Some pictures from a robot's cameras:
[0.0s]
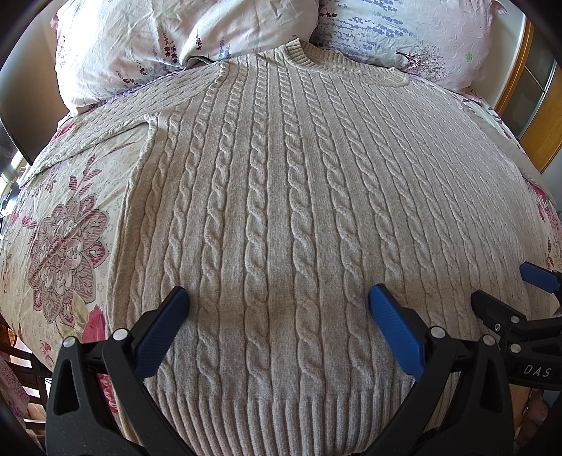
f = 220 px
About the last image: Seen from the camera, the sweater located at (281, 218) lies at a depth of 0.126 m.
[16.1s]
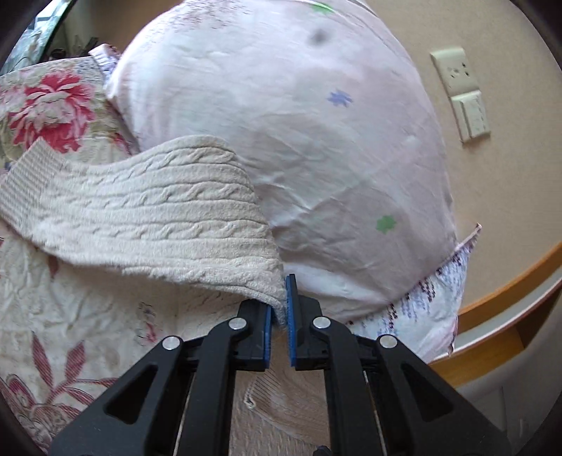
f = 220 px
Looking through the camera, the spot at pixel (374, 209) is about 0.201 m away.
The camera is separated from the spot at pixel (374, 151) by 0.176 m.
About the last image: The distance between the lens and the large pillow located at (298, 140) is 0.168 m.
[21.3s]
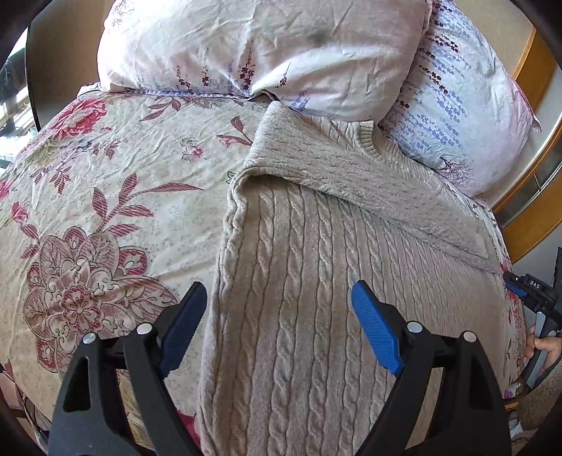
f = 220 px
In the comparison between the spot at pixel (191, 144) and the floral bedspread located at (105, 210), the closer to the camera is the floral bedspread located at (105, 210).
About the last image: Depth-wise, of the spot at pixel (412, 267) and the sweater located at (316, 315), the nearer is the sweater located at (316, 315).
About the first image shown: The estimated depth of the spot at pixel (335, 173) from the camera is 0.145 m.
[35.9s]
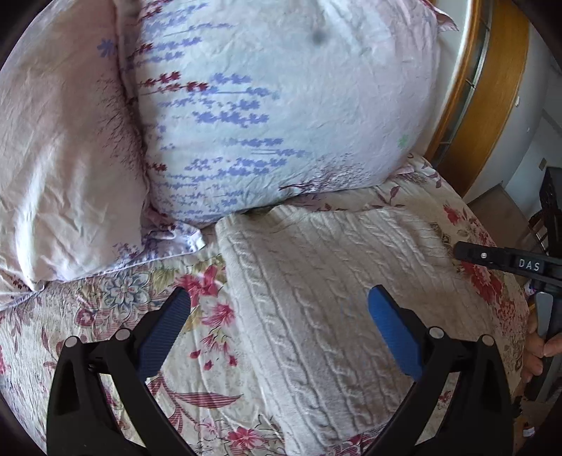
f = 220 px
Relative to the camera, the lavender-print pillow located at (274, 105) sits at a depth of 0.159 m.
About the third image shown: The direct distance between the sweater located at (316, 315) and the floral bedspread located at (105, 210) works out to 0.187 m.
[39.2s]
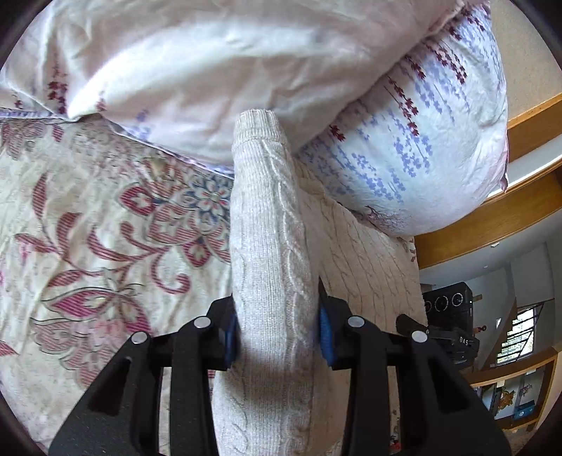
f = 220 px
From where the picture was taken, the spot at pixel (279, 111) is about 0.137 m away.
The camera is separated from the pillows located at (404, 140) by 0.196 m.
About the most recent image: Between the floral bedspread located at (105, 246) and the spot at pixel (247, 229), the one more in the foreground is the spot at pixel (247, 229).
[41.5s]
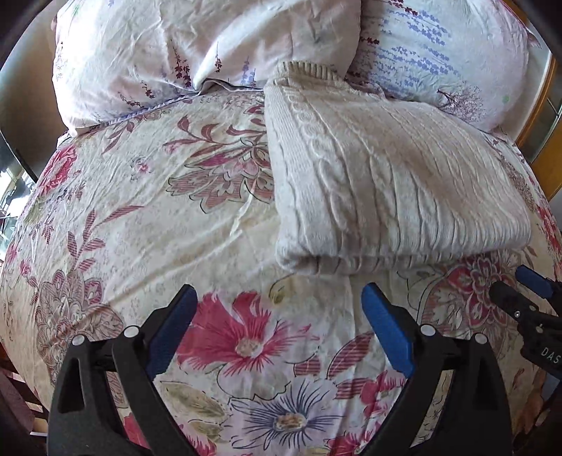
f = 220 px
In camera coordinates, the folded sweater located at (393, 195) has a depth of 0.101 m.
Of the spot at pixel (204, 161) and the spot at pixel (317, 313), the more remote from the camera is the spot at pixel (204, 161).
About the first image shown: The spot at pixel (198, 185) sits 0.139 m from the camera.
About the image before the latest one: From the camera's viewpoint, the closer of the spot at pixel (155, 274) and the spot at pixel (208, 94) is the spot at pixel (208, 94).
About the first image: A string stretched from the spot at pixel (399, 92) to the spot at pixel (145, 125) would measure 0.345 m.
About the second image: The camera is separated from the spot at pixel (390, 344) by 0.061 m.
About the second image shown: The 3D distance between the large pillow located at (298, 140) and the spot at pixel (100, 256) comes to 0.163 m.
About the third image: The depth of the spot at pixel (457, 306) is 0.182 m.
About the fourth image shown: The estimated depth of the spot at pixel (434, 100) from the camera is 0.205 m.
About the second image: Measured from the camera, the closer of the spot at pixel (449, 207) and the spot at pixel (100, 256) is the spot at pixel (100, 256).
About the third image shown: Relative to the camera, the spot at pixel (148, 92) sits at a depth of 0.245 m.
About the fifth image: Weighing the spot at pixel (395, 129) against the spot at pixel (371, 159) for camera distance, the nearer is the spot at pixel (395, 129).
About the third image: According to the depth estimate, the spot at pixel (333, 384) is 0.113 m from the camera.
